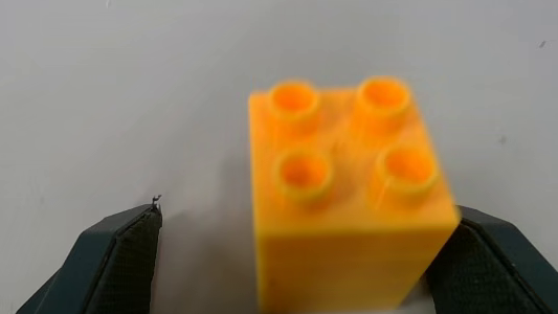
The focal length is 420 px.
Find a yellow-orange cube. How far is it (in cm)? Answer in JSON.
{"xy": [356, 210], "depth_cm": 6.9}
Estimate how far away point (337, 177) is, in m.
0.073
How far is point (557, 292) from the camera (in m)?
0.061
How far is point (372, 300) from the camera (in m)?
0.087
